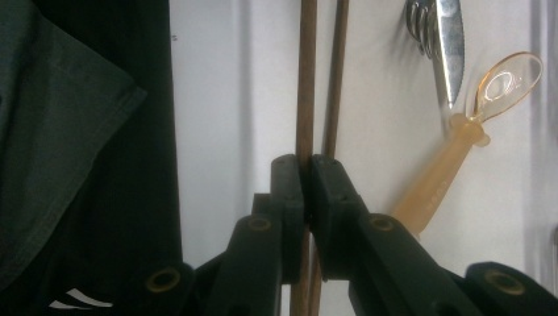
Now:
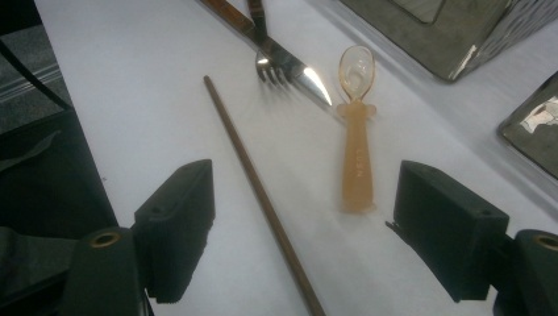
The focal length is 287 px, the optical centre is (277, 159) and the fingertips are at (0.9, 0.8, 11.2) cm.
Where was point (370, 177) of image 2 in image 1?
[434, 213]
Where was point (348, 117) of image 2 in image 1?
[456, 134]
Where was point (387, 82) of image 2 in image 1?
[519, 112]
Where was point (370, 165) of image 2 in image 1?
[441, 201]
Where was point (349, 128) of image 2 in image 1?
[450, 147]
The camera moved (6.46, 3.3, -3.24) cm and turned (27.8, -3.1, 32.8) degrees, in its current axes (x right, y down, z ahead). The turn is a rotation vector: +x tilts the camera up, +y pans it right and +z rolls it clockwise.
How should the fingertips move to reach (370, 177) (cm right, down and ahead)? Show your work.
In image 1: (434, 213)
Lens distortion: small
Without the rotation = (434, 213) rotated by (-27.8, 3.1, -32.8) degrees = (527, 251)
Shift in x = 527 - 370 = 157 px
Pixels from centre = 527 - 277 = 250 px
Depth = (focal length * move right - pixels from centre * move ahead) / shift = (287 * 6.46 - 250 * (-3.24)) / 157 = (1854.02 - (-810)) / 157 = 2664.02 / 157 = 17.0 cm
Right of the camera = (x - centre x) * depth / focal length = (370 - 277) * 17.0 / 287 = 5.5 cm
Down from the camera = (y - centre y) * depth / focal length = (177 - 159) * 17.0 / 287 = 1.1 cm
Offset = (right, down, depth) - fingertips = (5.5, 1.1, 17.0) - (0.9, 0.8, 11.2) = (4.6, 0.3, 5.8) cm
Between the fingers? no
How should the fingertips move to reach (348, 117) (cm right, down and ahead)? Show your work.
In image 1: (456, 134)
Lens distortion: small
Without the rotation = (456, 134) rotated by (-27.8, 3.1, -32.8) degrees = (471, 168)
Shift in x = 471 - 348 = 123 px
Pixels from centre = 471 - 277 = 194 px
Depth = (focal length * move right - pixels from centre * move ahead) / shift = (287 * 6.46 - 194 * (-3.24)) / 123 = (1854.02 - (-628.56)) / 123 = 2482.58 / 123 = 20.2 cm
Right of the camera = (x - centre x) * depth / focal length = (348 - 277) * 20.2 / 287 = 5.0 cm
Down from the camera = (y - centre y) * depth / focal length = (117 - 159) * 20.2 / 287 = -3.0 cm
Offset = (right, down, depth) - fingertips = (5.0, -3.0, 20.2) - (0.9, 0.8, 11.2) = (4.1, -3.8, 9.0) cm
Between the fingers? no
